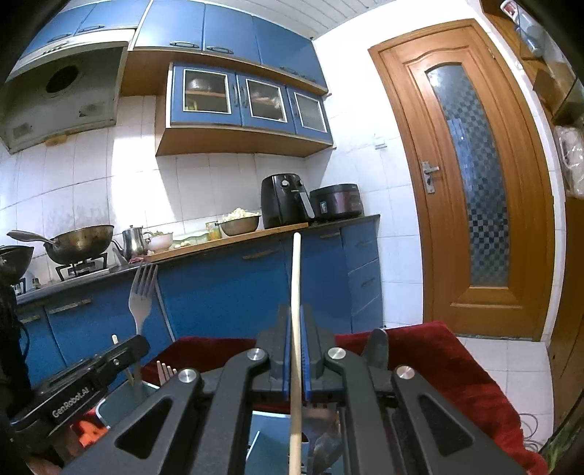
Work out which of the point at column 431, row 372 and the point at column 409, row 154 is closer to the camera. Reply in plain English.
It's the point at column 431, row 372.

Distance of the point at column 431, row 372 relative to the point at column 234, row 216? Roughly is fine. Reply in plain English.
Just about 893 millimeters.

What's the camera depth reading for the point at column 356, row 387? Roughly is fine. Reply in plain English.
Maybe 61 millimeters.

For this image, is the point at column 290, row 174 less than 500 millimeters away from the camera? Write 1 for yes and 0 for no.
0

